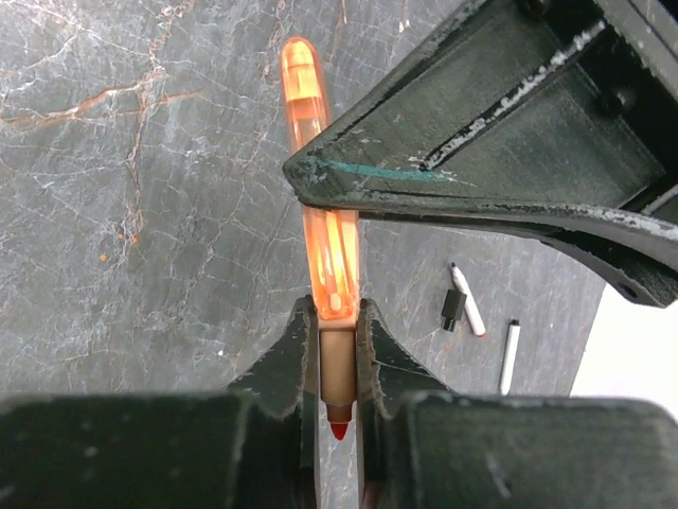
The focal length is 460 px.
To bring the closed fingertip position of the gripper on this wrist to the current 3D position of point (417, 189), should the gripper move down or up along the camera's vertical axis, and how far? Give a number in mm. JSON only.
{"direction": "up", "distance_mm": 34}

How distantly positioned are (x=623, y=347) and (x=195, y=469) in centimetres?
69.2

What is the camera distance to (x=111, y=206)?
0.669ft

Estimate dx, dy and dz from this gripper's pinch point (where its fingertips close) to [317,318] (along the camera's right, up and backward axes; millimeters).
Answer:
(-7, 0, 25)

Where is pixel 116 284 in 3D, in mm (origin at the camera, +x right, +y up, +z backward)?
(-102, -14, -210)

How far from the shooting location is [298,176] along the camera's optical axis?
0.120m

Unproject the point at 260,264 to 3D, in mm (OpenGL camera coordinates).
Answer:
(-44, -6, -257)

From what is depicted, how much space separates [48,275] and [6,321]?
2.3 centimetres

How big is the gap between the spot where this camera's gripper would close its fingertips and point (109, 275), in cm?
11.9

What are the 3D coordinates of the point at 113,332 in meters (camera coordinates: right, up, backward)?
(-0.104, -0.036, -0.212)

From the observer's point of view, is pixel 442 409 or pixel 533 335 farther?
pixel 533 335

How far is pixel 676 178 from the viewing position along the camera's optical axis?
0.332 feet

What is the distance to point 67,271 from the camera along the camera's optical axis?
196 mm

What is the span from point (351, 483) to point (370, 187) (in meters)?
0.284

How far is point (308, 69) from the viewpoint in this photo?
13.5 cm

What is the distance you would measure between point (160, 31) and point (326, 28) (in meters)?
0.098

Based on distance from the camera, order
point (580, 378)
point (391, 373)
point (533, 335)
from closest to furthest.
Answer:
1. point (391, 373)
2. point (533, 335)
3. point (580, 378)

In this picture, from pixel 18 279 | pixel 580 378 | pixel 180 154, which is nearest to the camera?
pixel 18 279

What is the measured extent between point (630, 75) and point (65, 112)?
0.649 ft

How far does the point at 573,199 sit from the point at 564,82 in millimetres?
28

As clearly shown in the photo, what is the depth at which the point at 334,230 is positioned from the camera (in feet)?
0.407

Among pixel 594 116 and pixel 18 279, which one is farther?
pixel 18 279

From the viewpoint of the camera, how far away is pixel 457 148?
11.2cm

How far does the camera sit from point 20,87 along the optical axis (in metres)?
0.177

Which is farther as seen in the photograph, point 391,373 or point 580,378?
point 580,378

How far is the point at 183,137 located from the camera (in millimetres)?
220

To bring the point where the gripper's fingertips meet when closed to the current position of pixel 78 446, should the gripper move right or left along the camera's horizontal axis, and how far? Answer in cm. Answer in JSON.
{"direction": "left", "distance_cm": 1.9}
